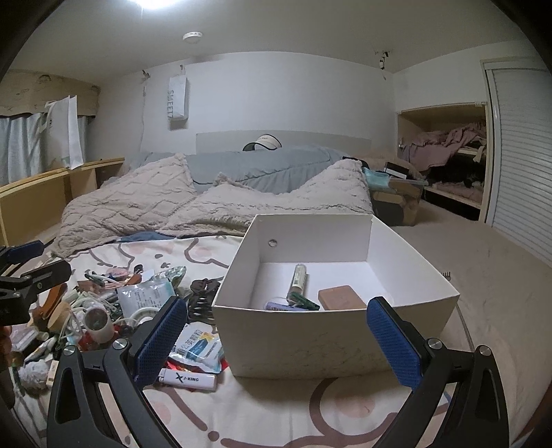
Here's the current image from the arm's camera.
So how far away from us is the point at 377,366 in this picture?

198 mm

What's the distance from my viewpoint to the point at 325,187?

624 mm

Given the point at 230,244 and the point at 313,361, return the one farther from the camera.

the point at 230,244

